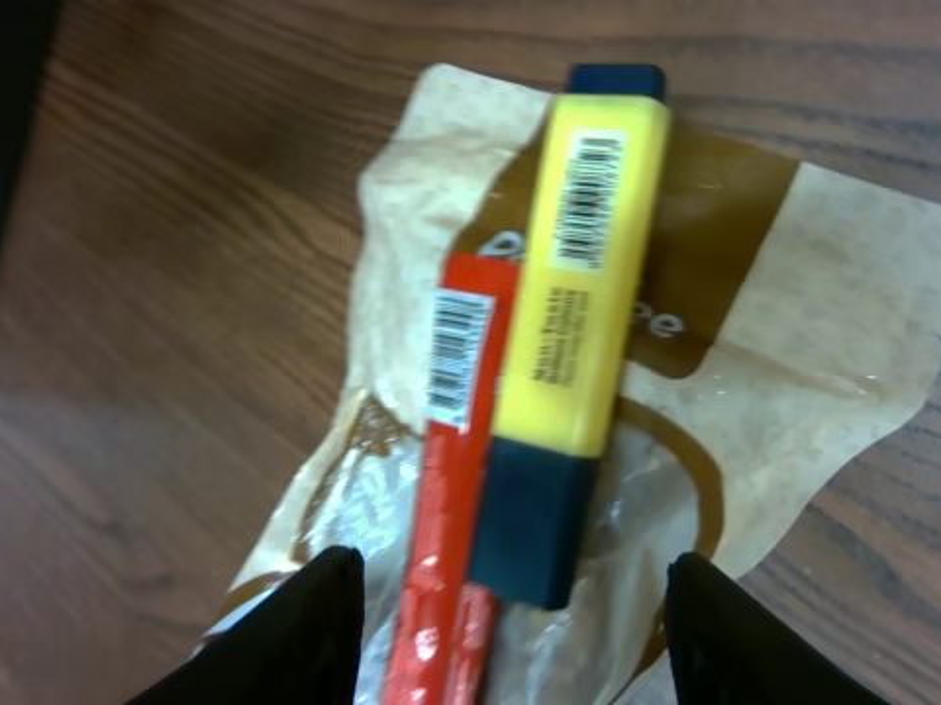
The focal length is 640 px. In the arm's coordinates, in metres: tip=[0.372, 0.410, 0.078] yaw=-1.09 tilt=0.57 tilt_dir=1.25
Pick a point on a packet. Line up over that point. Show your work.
Packet: pixel (810, 273)
Spot straight below the gripper: (614, 499)
Error right in the picture ≈ 0.040 m
Error up in the picture ≈ 0.051 m
Picture right, in the arm's axes = (cos(yaw), sin(yaw)) = (cos(-1.09), sin(-1.09)) = (0.462, -0.887)
Picture up, in the arm's axes = (-sin(yaw), cos(yaw)) = (0.887, 0.462)
Move = error right · picture right + error up · picture up = 0.040 · (0.462, -0.887) + 0.051 · (0.887, 0.462) = (0.064, -0.012) m
Target = tip + move = (0.372, 0.410) + (0.064, -0.012) = (0.436, 0.398) m
Distance to move = √(0.064² + (-0.012)²) = 0.065 m
Lined up before the move (within 0.02 m)? 0.065 ≥ 0.02, so no
